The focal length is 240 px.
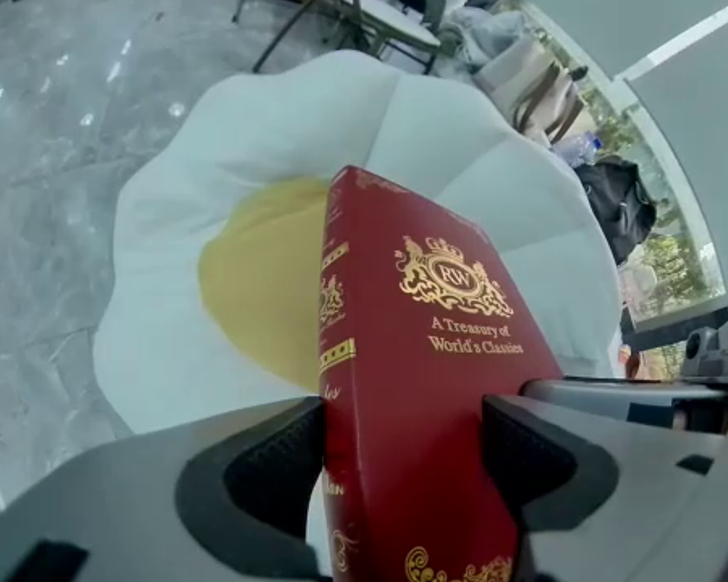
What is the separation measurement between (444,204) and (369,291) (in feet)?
1.259

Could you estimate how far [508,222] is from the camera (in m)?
0.377

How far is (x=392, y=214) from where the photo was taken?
0.157 meters

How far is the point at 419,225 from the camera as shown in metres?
0.165

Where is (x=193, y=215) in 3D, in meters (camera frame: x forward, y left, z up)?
(0.327, 0.258, 0.108)

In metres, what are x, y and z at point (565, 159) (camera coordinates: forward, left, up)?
(0.488, -0.552, 0.369)

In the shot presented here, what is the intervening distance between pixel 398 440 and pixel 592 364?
407mm

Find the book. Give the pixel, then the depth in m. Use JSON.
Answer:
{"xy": [413, 401], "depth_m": 0.106}

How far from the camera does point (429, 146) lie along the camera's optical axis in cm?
40.6

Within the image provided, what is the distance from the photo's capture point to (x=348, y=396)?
102 millimetres

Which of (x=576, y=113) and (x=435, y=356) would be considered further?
(x=576, y=113)

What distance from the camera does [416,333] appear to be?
121 millimetres

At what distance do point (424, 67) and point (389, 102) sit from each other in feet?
1.752

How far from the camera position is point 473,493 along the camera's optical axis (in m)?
0.093

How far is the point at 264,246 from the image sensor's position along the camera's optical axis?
1.123 feet

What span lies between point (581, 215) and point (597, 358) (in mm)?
256

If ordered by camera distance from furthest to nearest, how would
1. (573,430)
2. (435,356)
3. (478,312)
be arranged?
(478,312) > (435,356) > (573,430)

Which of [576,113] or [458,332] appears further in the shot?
[576,113]
